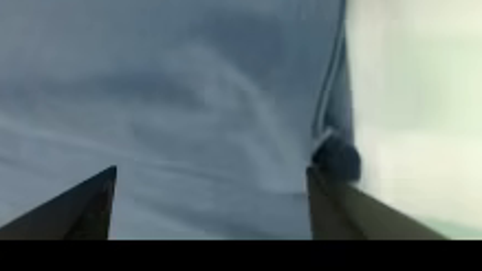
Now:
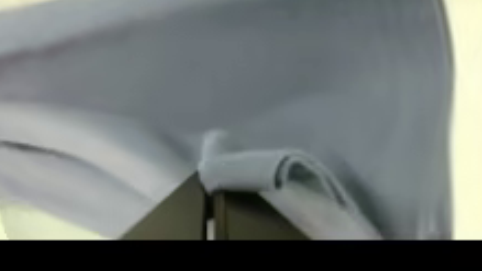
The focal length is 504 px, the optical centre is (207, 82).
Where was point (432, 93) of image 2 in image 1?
[325, 12]
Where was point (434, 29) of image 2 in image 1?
out of view
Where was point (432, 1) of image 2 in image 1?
out of view
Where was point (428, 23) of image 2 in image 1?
out of view
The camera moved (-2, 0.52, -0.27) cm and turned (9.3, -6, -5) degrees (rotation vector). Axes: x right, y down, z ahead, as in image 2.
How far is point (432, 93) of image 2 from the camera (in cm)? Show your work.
In image 1: (325, 12)
Lens distortion: small
Corrected for the turn = (325, 12) rotated by (-9.3, 6, 5) degrees = (383, 106)
Disparity in x = 383 - 432 = -49 px
Pixels from centre = 383 - 207 = 176 px
Depth = (focal length · move right - pixels from centre · move ahead) / disparity = (504 · (-2) - 176 · (-0.27)) / (-49) = (-1008 - (-47.52)) / (-49) = -960.48 / (-49) = 19.6 cm
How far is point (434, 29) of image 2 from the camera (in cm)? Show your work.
In image 1: out of view, so can't triangulate
Estimated depth ≈ 19.2 cm
